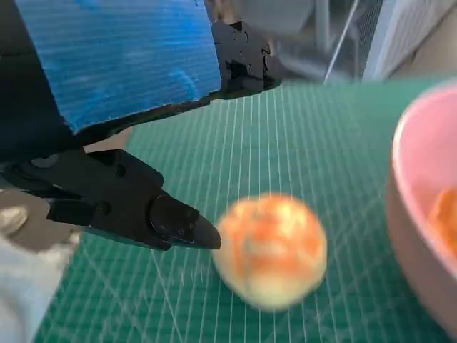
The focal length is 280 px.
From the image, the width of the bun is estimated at 7.4 cm.
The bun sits 16.8 cm from the camera.
